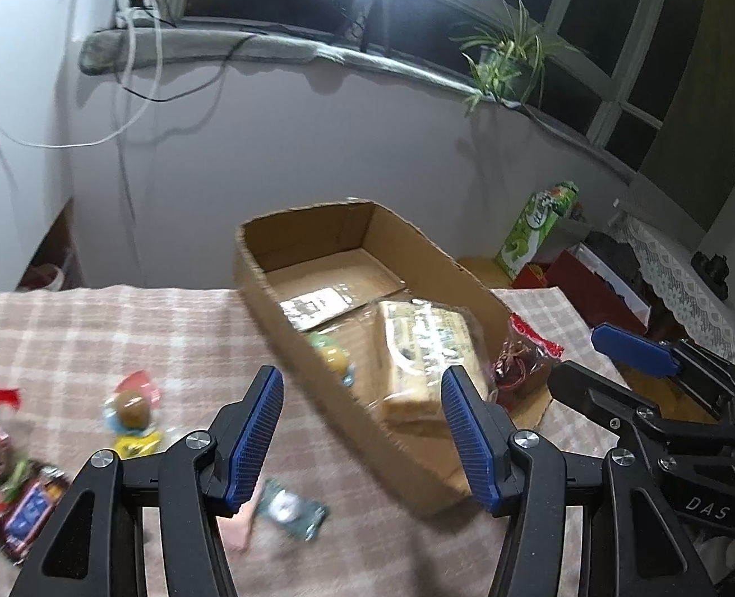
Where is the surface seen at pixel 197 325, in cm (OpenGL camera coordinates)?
(-13.7, -2.3, -25.4)

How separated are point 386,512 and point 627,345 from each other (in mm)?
178

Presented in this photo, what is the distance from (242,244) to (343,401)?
137 millimetres

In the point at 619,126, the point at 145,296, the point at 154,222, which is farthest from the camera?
the point at 619,126

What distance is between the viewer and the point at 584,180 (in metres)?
0.850

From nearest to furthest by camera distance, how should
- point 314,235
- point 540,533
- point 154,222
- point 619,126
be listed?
1. point 540,533
2. point 314,235
3. point 154,222
4. point 619,126

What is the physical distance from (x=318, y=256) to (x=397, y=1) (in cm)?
125.3

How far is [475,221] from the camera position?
2.806 ft

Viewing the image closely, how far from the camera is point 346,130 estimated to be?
1.942 ft

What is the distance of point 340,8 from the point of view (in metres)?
0.952

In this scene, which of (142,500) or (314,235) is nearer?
(142,500)

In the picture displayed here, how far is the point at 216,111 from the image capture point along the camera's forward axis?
49.1 cm

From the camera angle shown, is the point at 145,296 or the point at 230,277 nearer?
the point at 145,296

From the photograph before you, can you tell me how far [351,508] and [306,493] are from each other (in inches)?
1.19

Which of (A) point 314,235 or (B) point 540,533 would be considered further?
(A) point 314,235

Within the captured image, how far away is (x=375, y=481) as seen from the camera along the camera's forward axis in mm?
210

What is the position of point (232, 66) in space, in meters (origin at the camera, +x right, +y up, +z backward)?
(-0.223, 0.380, -0.444)

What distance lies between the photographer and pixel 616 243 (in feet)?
3.113

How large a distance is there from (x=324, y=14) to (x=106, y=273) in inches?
45.12

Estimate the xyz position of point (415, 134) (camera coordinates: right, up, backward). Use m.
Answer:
(0.098, 0.329, -0.634)

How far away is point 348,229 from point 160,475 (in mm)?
321

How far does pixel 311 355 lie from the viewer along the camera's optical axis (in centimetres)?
20.2

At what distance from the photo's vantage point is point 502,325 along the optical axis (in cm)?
29.3
